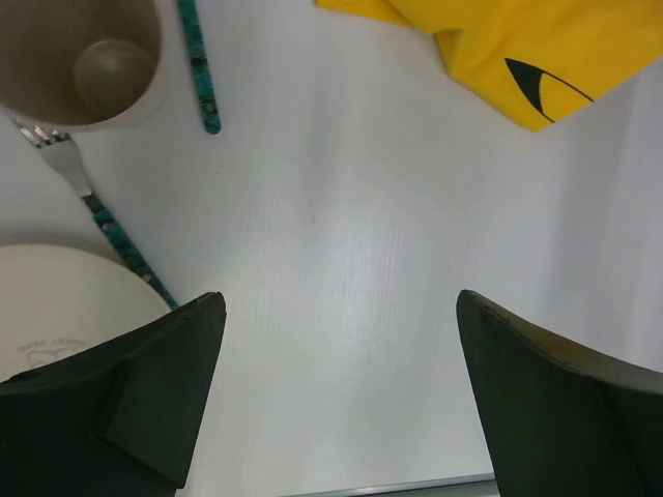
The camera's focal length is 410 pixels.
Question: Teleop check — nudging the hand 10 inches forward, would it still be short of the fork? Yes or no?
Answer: No

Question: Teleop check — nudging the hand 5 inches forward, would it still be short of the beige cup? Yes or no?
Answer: Yes

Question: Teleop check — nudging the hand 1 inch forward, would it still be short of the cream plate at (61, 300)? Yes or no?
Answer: Yes

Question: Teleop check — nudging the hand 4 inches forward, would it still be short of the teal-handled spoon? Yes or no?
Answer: Yes

